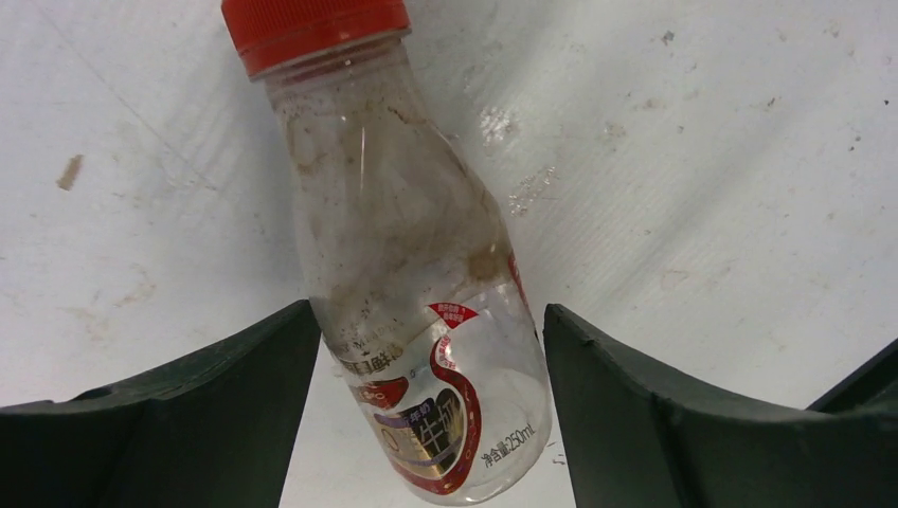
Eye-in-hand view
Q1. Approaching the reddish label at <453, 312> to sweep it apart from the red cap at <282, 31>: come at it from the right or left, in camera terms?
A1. Left

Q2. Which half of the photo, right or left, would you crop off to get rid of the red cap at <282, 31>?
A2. Left

